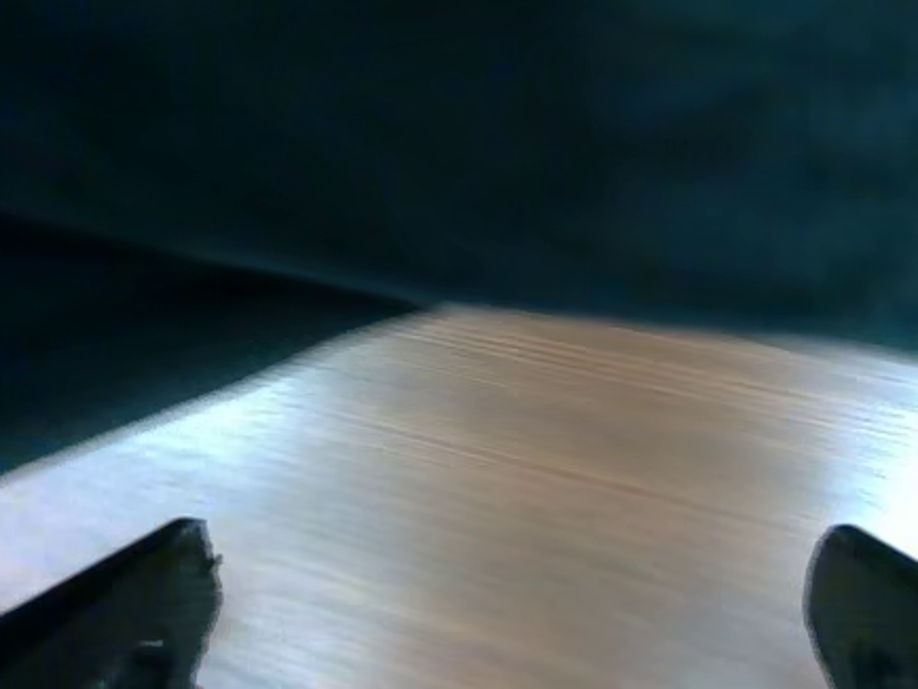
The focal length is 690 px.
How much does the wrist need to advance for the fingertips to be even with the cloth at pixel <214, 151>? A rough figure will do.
Approximately 16 centimetres.

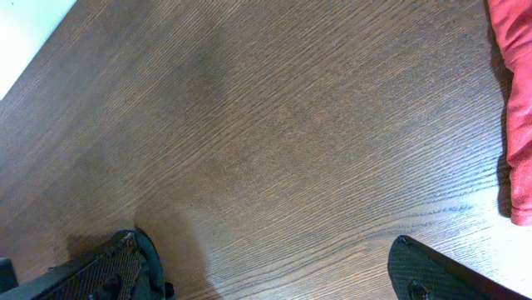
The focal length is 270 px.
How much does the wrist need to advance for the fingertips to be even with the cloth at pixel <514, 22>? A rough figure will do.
Approximately 15 centimetres.

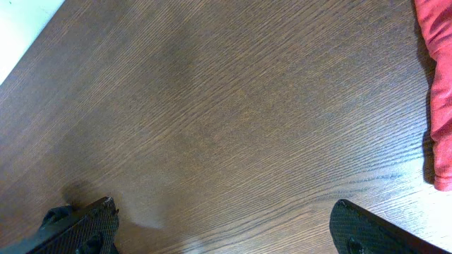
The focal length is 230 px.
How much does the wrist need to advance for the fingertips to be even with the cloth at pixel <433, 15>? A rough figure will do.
Approximately 15 centimetres.

